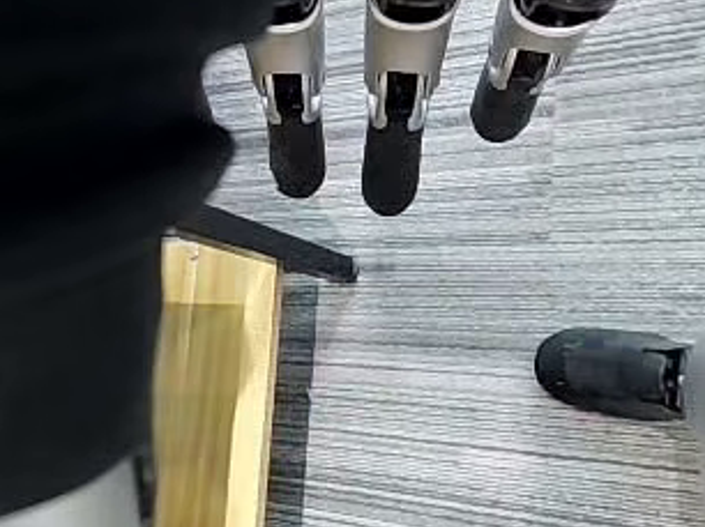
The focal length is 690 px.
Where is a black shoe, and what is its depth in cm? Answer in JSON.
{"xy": [623, 373], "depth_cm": 50.6}
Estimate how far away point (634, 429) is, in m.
0.52
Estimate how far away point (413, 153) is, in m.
0.16
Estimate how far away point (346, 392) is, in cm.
64.2
